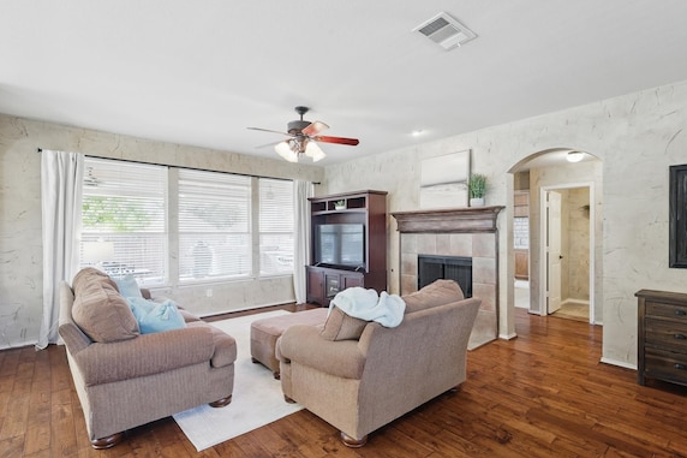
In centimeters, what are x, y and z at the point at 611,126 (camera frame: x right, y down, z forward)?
(274, -104, 358)

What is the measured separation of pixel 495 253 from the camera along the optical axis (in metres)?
4.48

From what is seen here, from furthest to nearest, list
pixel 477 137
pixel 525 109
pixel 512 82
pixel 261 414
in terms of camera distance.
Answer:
pixel 477 137
pixel 525 109
pixel 512 82
pixel 261 414

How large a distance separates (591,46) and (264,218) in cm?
513

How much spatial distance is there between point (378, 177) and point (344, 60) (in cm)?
345

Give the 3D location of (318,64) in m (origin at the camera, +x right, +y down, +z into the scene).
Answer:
(-0.20, -1.32, 2.85)

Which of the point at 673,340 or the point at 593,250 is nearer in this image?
the point at 673,340

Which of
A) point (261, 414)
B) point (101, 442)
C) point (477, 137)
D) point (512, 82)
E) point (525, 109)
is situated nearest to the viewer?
point (101, 442)

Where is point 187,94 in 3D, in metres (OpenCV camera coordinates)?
(-1.53, -1.32, 3.50)

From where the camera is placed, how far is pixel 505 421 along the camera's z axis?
8.24 feet

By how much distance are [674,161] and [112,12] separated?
4632 mm

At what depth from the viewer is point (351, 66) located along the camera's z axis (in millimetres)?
2901

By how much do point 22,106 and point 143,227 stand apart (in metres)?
1.90

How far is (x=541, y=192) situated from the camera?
584 cm

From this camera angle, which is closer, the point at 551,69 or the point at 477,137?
the point at 551,69

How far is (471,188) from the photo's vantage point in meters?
4.64

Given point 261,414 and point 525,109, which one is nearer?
point 261,414

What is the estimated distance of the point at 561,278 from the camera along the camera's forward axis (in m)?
6.27

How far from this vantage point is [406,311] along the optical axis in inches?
92.3

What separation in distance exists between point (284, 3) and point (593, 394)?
377cm

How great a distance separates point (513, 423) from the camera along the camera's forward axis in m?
2.48

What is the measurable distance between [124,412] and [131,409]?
1.6 inches

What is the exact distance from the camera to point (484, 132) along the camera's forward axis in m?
4.65
